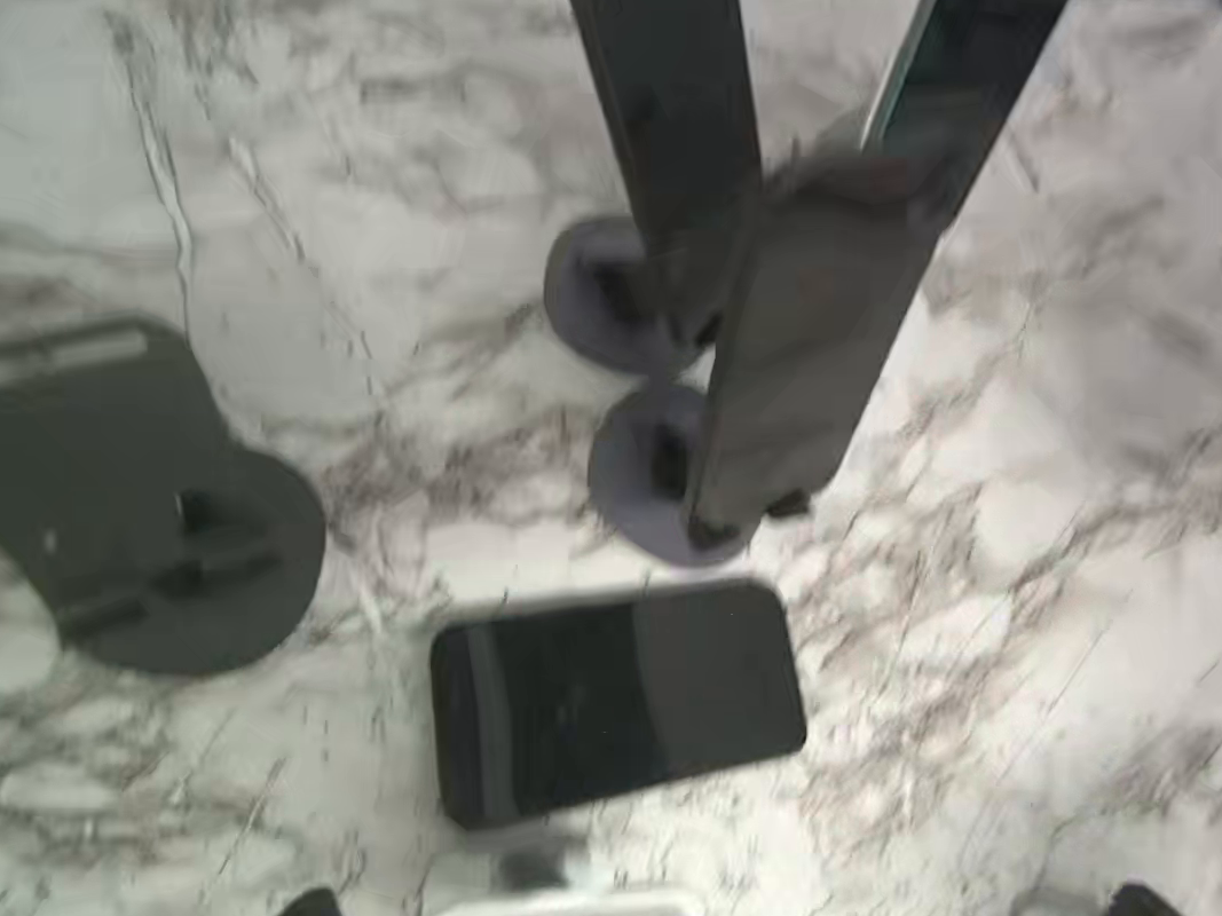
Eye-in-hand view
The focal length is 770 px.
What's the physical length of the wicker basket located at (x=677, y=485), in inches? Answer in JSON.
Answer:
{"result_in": null}
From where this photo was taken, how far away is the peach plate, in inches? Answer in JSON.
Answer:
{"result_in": null}
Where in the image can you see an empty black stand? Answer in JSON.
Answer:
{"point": [99, 494]}
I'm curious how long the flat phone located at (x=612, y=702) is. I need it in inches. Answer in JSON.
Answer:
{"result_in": 5.8}
